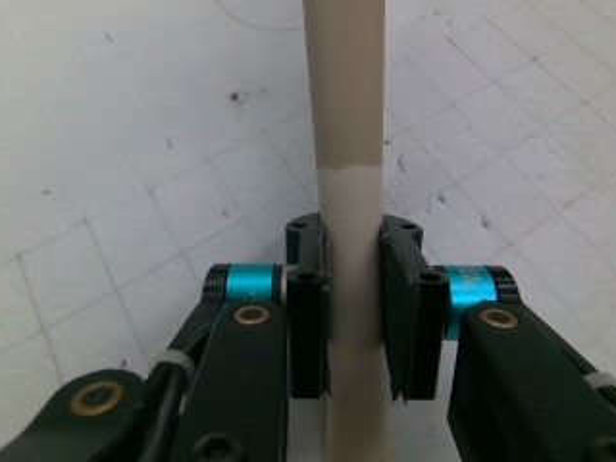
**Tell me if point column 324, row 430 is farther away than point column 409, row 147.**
nope

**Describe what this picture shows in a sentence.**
A black gripper with teal accents is closed around a long pale bar, above a white surface marked with grid lines and small dark specks.

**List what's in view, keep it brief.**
Black gripper, pale bar, white gridded surface

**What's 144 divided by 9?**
144 divided by 9 is 16.

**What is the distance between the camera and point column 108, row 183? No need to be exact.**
approximately 13 cm

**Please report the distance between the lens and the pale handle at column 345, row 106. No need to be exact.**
approximately 8 cm

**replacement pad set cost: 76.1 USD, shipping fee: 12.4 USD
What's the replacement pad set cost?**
The replacement pad set costs 76.1 USD.

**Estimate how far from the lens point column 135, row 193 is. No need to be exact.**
approximately 13 cm

